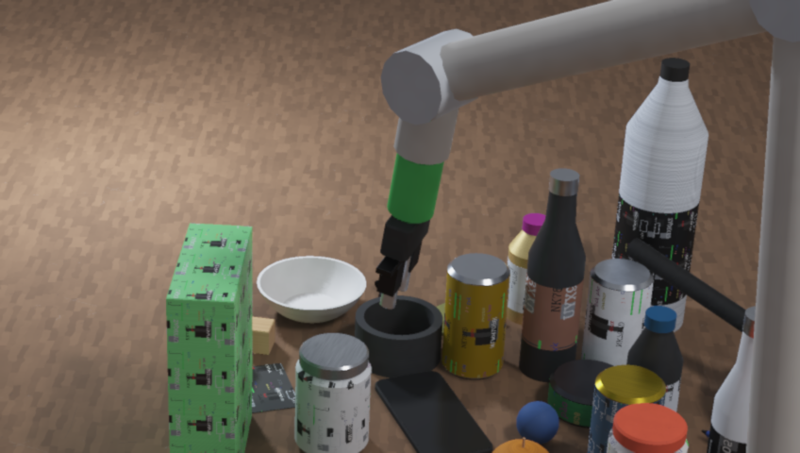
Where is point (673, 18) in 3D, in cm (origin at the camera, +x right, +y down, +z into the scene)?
(19.3, -14.7, 120.1)

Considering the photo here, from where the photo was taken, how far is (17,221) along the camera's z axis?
2.09 meters

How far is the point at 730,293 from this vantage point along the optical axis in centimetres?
200.2

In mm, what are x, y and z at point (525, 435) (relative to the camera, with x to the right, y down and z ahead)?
(125, 208, 1693)

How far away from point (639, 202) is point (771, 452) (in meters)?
0.60

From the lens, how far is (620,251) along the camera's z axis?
1.89 m

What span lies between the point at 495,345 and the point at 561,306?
0.08m

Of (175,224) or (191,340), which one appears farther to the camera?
(175,224)

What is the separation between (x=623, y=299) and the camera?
5.776 ft

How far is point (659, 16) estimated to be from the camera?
1.21 m

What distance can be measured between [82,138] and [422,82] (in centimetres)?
106.0

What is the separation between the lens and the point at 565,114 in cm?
245.3

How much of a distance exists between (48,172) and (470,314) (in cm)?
71.0

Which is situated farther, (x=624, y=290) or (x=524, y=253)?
(x=524, y=253)

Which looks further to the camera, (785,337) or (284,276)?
(284,276)

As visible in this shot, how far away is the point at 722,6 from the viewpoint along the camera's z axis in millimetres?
1174

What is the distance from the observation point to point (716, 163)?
2.33 metres
